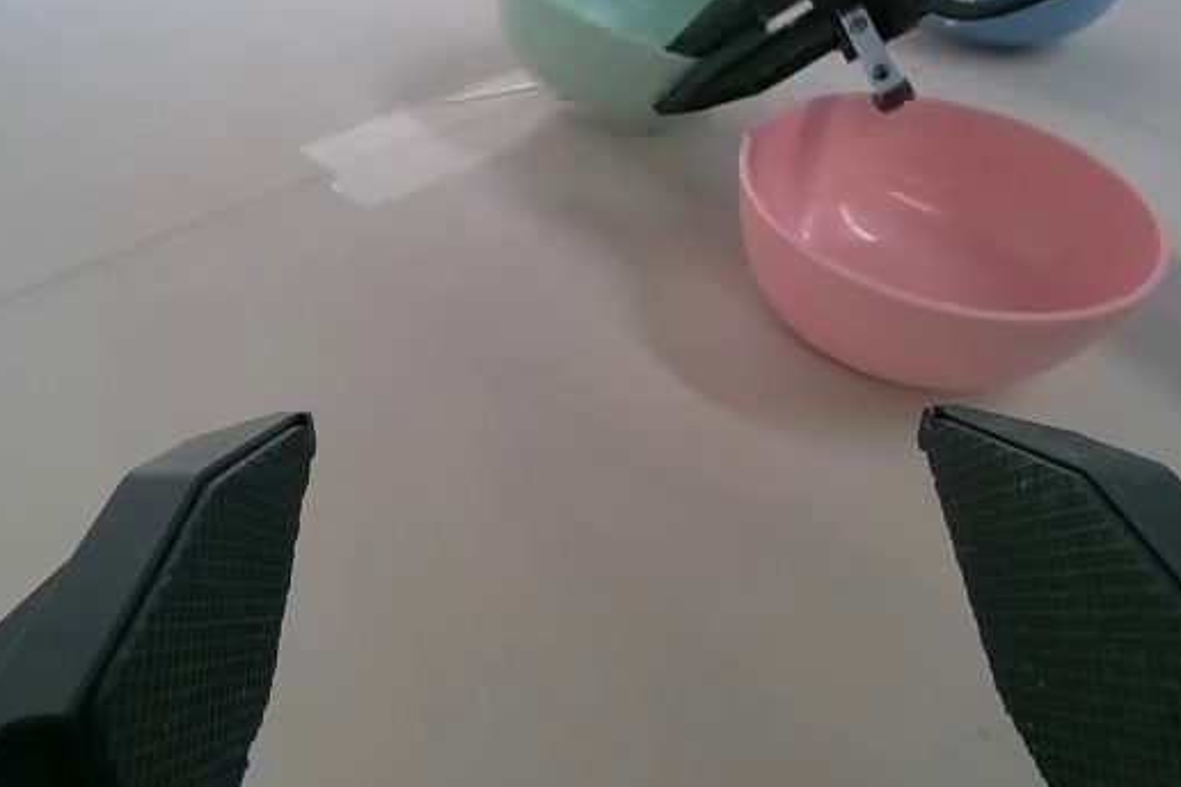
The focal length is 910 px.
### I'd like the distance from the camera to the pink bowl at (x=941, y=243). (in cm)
33.8 cm

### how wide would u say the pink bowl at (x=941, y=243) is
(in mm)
123 mm

